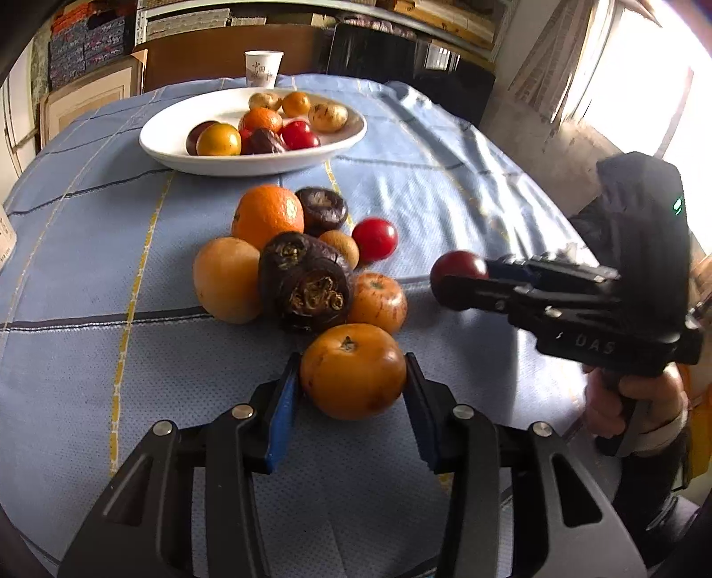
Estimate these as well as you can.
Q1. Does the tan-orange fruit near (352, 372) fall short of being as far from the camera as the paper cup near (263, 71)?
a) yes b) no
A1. a

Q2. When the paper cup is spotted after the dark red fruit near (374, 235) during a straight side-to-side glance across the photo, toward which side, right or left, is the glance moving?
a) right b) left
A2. b

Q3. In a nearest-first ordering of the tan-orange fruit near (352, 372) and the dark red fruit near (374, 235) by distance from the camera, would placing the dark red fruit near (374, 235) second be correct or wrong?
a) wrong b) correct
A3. b

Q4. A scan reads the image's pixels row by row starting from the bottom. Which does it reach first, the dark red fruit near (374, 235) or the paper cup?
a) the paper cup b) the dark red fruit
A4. b

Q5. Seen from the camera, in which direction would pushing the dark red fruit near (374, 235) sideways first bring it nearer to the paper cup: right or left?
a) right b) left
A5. b

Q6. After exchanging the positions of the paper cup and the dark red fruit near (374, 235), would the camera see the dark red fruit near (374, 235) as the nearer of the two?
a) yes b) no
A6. b

